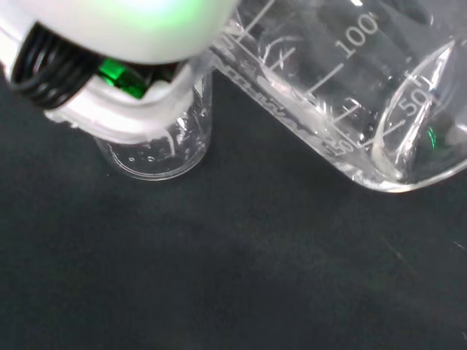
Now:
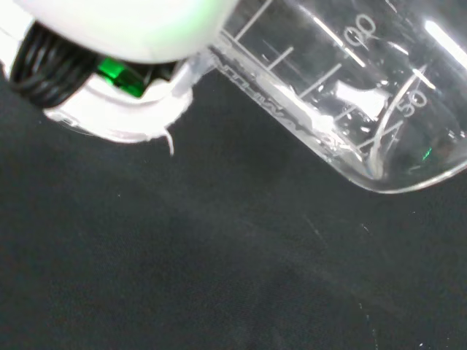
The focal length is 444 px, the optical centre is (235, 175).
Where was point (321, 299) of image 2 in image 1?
[413, 331]
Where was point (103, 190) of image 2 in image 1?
[165, 229]
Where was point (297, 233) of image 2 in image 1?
[374, 258]
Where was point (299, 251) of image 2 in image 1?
[379, 277]
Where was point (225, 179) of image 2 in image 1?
[286, 207]
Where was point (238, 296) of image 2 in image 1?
[311, 330]
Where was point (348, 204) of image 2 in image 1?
[434, 221]
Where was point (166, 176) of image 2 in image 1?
[225, 210]
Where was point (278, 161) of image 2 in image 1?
[343, 183]
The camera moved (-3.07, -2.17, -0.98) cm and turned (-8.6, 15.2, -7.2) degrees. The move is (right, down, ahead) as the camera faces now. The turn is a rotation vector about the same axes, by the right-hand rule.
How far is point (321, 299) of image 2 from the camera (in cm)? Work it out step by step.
In image 1: (413, 331)
Lens distortion: small
Without the rotation = (413, 331) rotated by (8.6, -15.2, 7.2) degrees = (268, 264)
Disparity in x = 268 - 321 = -53 px
Pixels from centre = 268 - 235 = 33 px
Depth = (focal length · move right - pixels from centre · move ahead) / disparity = (444 · (-3.07) - 33 · (-0.98)) / (-53) = (-1363.08 - (-32.34)) / (-53) = -1330.74 / (-53) = 25.1 cm
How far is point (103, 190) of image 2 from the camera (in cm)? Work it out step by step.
In image 1: (165, 229)
Lens distortion: small
Without the rotation = (165, 229) rotated by (8.6, -15.2, 7.2) degrees = (34, 146)
Disparity in x = 34 - 103 = -69 px
Pixels from centre = 34 - 235 = -201 px
Depth = (focal length · move right - pixels from centre · move ahead) / disparity = (444 · (-3.07) - (-201) · (-0.98)) / (-69) = (-1363.08 - 196.98) / (-69) = -1560.06 / (-69) = 22.6 cm
